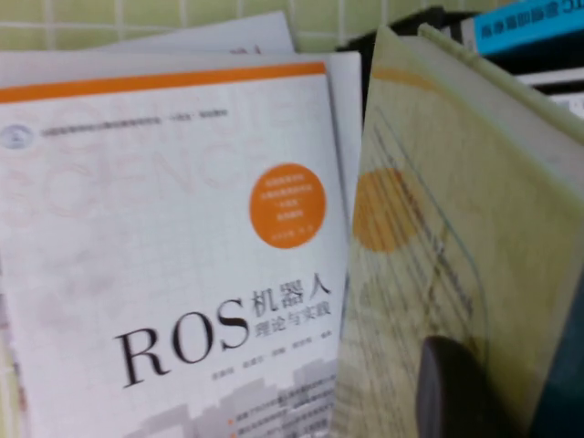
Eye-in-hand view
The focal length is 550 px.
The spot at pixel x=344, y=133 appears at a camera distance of 36.4 centimeters.
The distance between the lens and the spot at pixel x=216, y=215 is 32.2 centimeters.
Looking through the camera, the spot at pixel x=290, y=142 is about 34.2 centimeters away.
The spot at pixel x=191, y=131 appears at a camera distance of 31.3 centimeters.
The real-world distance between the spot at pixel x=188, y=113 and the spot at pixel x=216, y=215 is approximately 6.0 centimeters.
